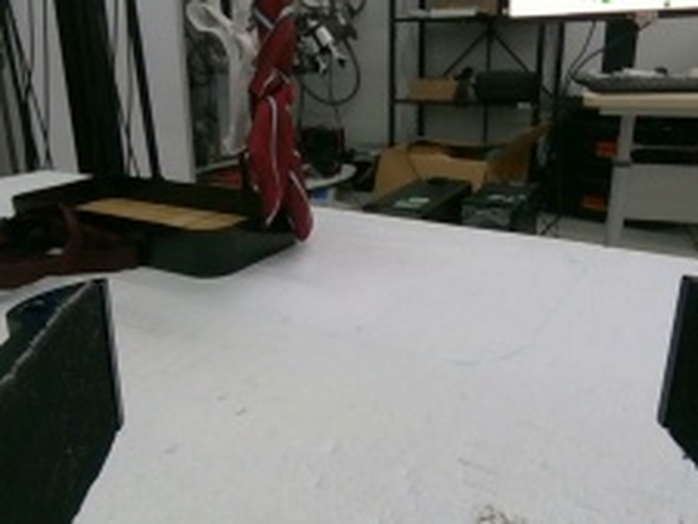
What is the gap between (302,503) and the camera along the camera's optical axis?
20.6cm

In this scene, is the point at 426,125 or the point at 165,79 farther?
the point at 426,125

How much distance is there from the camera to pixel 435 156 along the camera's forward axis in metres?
2.77

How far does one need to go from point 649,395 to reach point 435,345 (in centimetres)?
9.1

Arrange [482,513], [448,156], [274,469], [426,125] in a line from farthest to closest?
1. [426,125]
2. [448,156]
3. [274,469]
4. [482,513]

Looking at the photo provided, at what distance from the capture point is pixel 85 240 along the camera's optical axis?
42.2cm

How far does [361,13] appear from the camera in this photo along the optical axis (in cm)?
346.1

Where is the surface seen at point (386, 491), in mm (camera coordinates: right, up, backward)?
(12, -73, -211)

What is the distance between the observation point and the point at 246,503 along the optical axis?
8.11 inches

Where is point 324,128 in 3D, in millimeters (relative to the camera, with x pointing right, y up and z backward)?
(-132, 690, -3535)

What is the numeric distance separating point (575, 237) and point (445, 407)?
8.793 feet

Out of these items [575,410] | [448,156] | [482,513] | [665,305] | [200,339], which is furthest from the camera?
[448,156]

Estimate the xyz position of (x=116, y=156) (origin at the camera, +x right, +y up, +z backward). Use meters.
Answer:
(-0.535, 0.242, -1.536)

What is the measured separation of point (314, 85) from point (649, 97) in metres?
2.51

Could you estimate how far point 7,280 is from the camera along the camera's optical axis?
373 mm

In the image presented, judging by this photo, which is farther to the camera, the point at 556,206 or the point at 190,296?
the point at 556,206

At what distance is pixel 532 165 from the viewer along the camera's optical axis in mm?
2966

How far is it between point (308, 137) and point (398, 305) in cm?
323.8

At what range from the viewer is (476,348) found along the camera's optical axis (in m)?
0.31

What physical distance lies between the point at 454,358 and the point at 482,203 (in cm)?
160.1

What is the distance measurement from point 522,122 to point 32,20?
86.62 inches

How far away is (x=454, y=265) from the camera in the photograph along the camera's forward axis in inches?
16.43

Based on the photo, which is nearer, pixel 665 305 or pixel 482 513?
pixel 482 513
